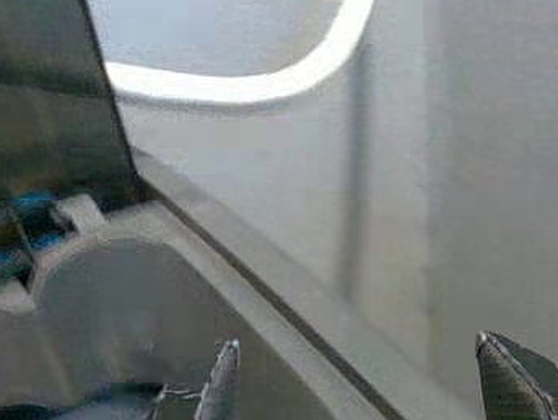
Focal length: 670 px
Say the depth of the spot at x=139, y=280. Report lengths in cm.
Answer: 31.6 cm
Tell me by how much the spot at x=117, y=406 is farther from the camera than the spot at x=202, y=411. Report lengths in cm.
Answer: 27.8 cm
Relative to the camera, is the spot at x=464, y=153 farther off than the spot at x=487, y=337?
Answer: Yes
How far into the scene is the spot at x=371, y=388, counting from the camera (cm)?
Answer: 21.2 cm
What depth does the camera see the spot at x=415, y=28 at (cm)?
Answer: 66.1 cm
